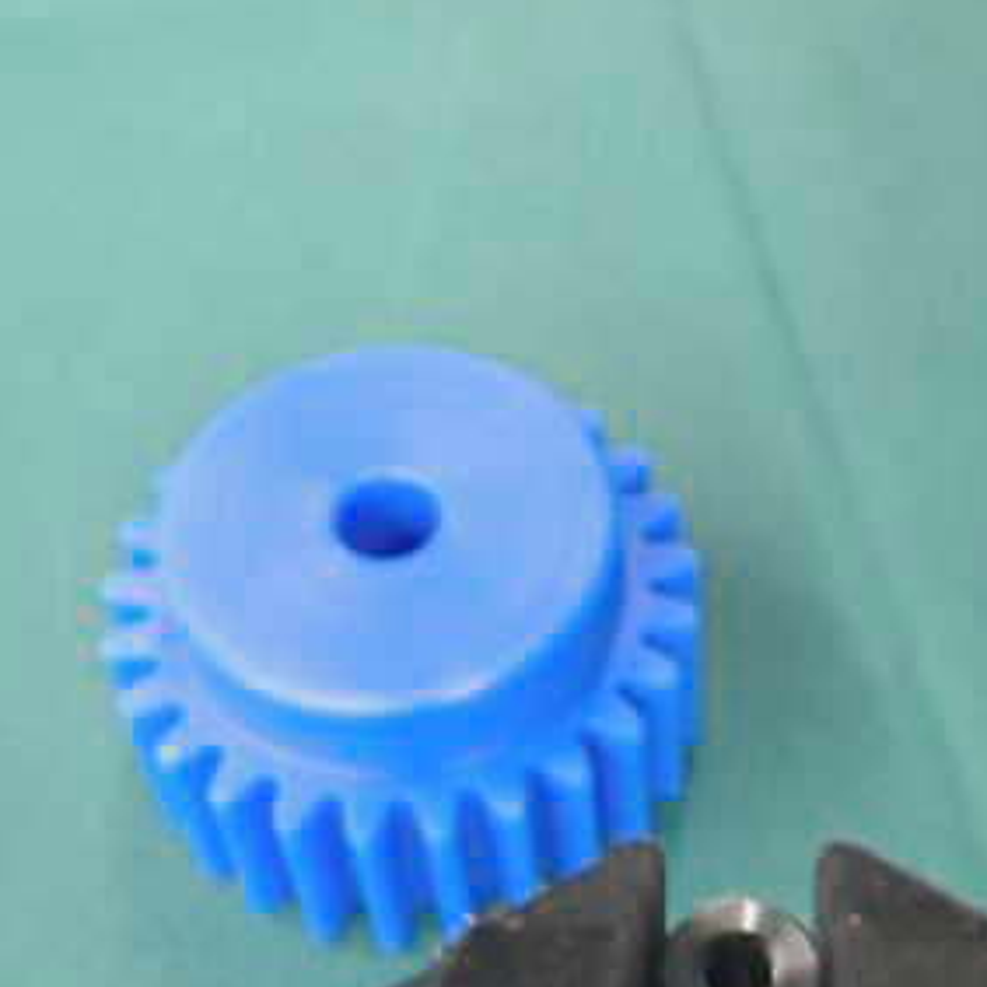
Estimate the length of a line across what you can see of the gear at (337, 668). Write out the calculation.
Real size ~ 7.9 cm
Endpoints: (140, 765), (677, 501)
Size in the image = sqrt((677 - 140)**2 + (765 - 501)**2) = 598 px
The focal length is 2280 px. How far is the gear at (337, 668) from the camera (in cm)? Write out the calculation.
Distance from the camera = focal length * real size / size in the image = 2280 * 7.9 / 598 = 30.1 cm
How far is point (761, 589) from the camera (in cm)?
33.8
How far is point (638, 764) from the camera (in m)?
0.294
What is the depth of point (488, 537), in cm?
28.7
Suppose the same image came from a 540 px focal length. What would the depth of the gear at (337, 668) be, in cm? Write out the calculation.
Distance from the camera = focal length * real size / size in the image = 540 * 7.9 / 598 = 7.1 cm
